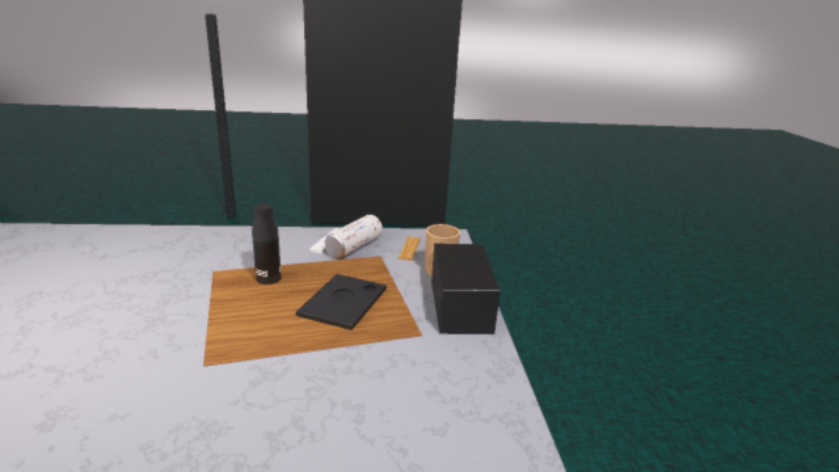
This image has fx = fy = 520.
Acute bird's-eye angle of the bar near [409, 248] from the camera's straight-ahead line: 8 deg
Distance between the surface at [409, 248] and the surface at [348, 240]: 5.4 inches
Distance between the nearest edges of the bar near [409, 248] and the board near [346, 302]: 4.8 inches
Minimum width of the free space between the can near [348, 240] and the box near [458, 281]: 7.0 inches
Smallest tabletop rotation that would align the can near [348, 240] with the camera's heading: 30 deg
